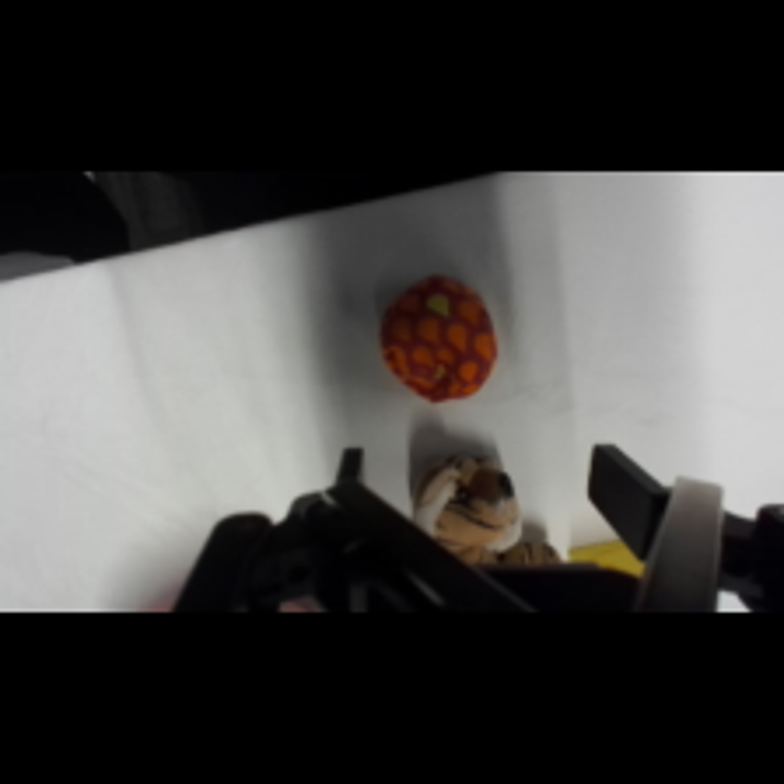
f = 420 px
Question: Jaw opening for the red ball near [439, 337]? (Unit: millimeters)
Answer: 60 mm.

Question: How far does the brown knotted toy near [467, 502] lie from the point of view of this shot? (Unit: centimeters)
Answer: 23.0 cm.

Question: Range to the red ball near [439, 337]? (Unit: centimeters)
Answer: 21.8 cm.

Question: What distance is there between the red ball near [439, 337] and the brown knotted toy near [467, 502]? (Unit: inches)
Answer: 3.5 in.

